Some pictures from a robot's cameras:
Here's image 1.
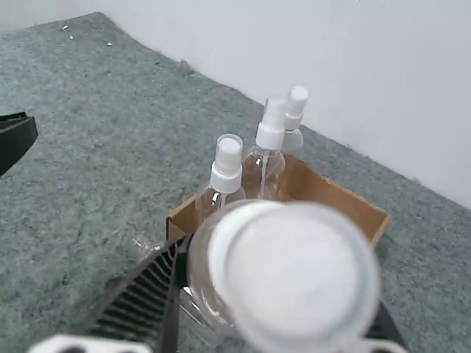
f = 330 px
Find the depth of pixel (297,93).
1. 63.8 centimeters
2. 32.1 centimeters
2
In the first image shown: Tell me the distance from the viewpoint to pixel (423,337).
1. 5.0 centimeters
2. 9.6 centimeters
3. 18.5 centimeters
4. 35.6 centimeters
4
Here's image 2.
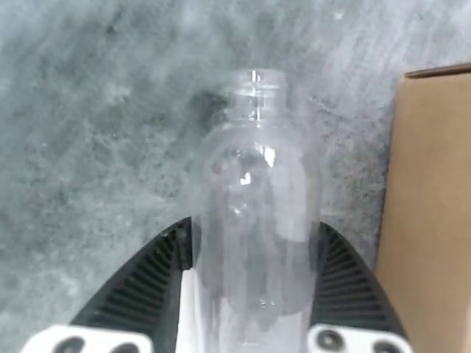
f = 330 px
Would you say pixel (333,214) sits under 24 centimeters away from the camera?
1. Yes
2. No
1
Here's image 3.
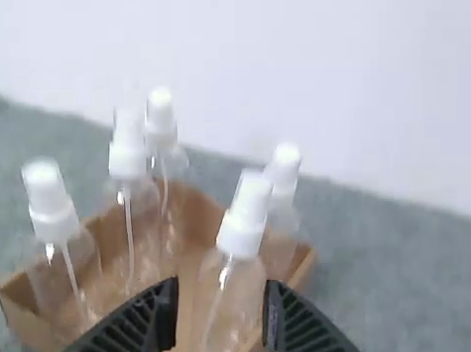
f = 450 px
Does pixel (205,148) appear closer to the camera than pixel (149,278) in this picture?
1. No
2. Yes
1
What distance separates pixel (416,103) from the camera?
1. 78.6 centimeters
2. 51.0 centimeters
2
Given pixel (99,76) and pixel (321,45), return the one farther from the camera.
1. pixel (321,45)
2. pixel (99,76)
2
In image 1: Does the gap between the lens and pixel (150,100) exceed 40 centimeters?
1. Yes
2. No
1
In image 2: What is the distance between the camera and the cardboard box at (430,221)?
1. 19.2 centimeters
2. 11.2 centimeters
2
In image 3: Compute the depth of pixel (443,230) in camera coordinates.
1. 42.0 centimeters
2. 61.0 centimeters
1
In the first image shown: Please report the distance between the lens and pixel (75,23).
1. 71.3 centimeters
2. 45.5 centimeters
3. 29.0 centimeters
1
